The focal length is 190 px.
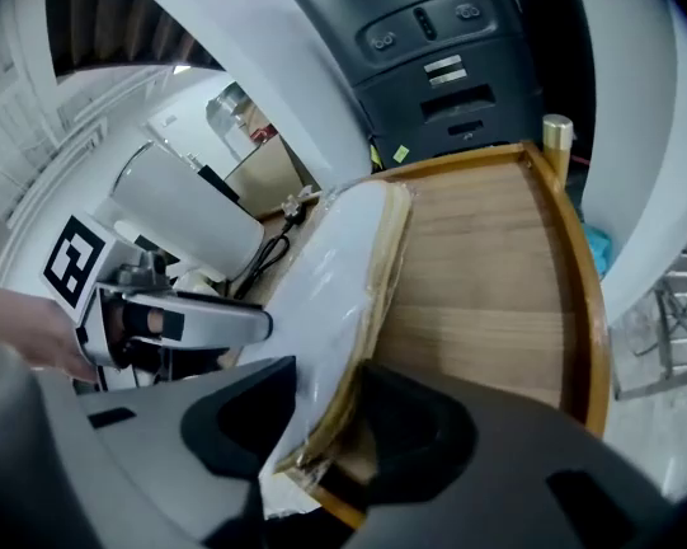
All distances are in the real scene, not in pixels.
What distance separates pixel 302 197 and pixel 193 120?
12.159 feet

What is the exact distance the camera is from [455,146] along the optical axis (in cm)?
47.9

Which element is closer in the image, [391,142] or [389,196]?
[389,196]

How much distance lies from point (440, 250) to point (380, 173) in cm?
12.9

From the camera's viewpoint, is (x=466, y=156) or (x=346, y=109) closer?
(x=466, y=156)

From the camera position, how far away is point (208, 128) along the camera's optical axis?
2.236 metres

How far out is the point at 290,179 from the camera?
633mm

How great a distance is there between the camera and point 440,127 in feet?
1.479

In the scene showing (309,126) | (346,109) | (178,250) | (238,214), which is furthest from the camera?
(346,109)

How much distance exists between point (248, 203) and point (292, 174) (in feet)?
1.097

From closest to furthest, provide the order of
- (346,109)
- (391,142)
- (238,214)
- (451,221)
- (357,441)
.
(357,441)
(451,221)
(238,214)
(391,142)
(346,109)

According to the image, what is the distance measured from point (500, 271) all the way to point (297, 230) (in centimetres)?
25.0

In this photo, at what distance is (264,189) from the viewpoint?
715mm

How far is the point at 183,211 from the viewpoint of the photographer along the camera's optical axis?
22.9 cm

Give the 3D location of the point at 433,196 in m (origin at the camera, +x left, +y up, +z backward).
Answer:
(-0.087, 0.075, -0.169)

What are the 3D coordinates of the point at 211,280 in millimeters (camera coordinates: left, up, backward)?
(248, -12, -317)

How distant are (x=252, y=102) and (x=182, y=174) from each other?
1078mm

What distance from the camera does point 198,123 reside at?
6.888 feet

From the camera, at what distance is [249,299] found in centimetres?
25.1

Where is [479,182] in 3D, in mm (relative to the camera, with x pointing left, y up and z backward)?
(-126, 83, -147)

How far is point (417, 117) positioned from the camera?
450 mm

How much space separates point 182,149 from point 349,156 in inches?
123.41

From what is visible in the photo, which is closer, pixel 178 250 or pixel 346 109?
pixel 178 250
